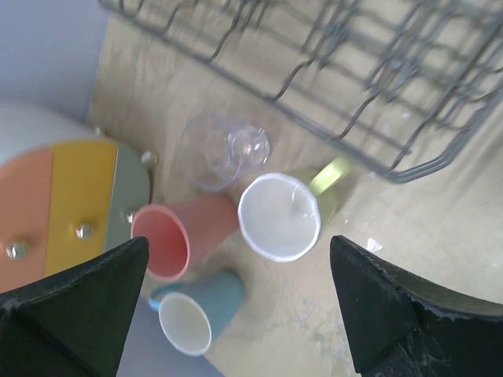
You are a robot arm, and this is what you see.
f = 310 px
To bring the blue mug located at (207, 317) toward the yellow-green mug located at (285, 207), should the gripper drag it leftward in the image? No
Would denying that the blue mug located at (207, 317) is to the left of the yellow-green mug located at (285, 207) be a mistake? Yes
